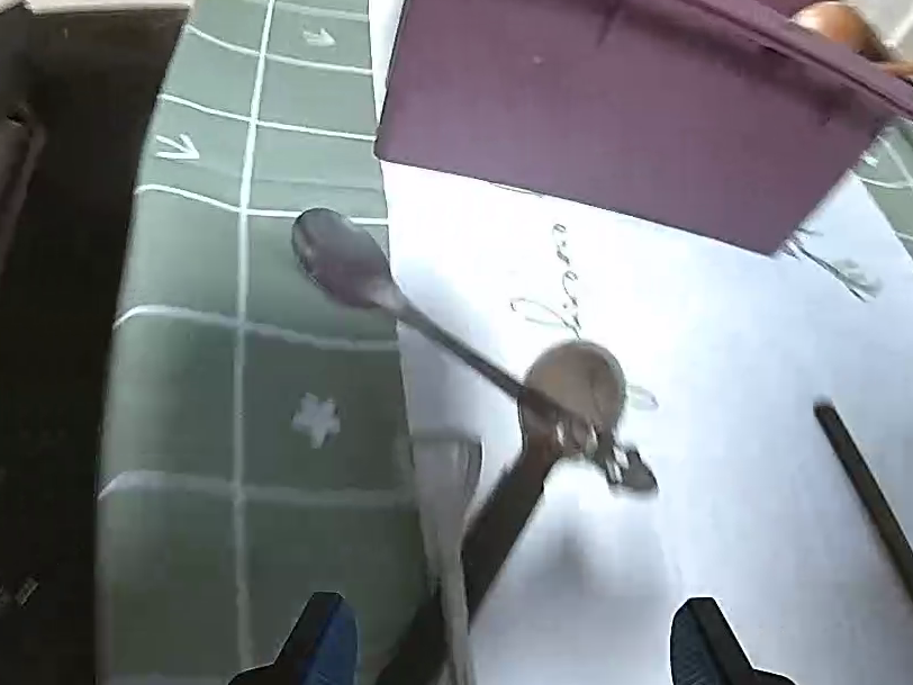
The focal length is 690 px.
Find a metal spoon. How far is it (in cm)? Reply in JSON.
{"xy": [335, 250], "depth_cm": 20.9}
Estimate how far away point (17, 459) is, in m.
0.143
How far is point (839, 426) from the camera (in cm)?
25.5
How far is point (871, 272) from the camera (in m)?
0.323
